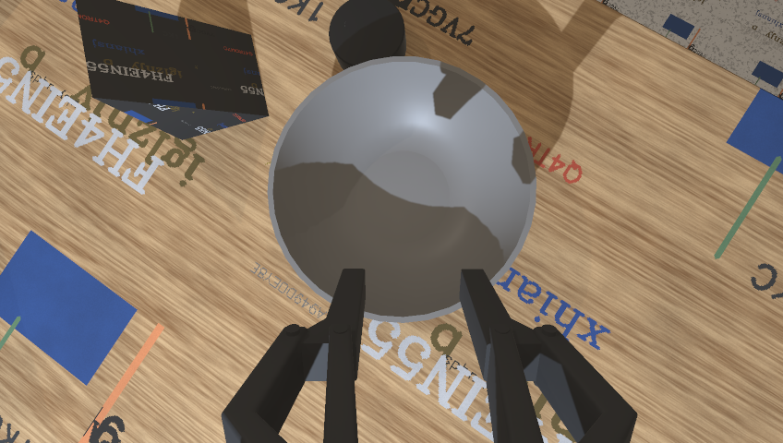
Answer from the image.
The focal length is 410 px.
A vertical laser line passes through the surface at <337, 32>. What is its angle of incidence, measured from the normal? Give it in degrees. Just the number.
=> 0
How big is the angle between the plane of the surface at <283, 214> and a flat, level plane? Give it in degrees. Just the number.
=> 68
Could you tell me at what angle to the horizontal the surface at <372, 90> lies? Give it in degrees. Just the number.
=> 60
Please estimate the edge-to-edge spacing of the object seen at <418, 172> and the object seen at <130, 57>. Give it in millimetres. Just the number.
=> 48
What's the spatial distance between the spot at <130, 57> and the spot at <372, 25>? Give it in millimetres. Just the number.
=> 133
